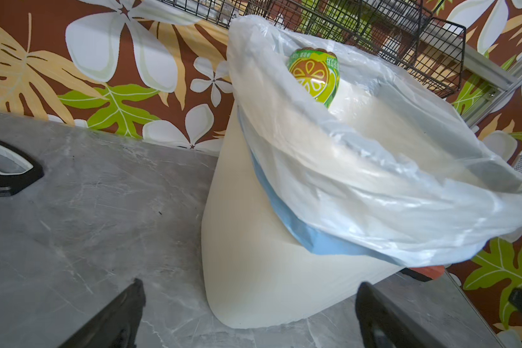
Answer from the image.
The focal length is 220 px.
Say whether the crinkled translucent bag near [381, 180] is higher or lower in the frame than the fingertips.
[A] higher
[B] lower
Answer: [A]
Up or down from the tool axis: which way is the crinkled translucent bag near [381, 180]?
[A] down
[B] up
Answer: [B]
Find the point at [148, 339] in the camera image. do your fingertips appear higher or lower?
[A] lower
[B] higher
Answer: [B]
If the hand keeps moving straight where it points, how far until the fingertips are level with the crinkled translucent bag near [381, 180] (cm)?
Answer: 1.5 cm
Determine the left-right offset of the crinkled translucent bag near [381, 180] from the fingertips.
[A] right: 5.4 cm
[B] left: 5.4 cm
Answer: [A]
